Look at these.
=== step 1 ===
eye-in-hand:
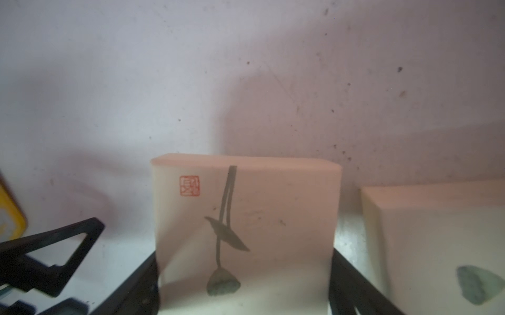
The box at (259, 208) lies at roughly 9 centimetres from the camera.
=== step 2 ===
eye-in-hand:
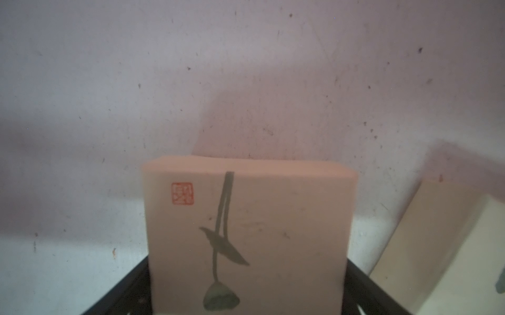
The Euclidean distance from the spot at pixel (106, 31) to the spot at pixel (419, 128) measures 21 centimetres.
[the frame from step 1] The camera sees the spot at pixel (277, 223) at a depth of 9 centimetres.
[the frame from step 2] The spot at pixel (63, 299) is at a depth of 15 centimetres.
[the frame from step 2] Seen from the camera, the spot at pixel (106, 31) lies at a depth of 12 centimetres.
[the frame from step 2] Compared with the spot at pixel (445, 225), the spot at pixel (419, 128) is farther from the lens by 2 centimetres.
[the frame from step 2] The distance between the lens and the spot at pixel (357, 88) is 11 centimetres.
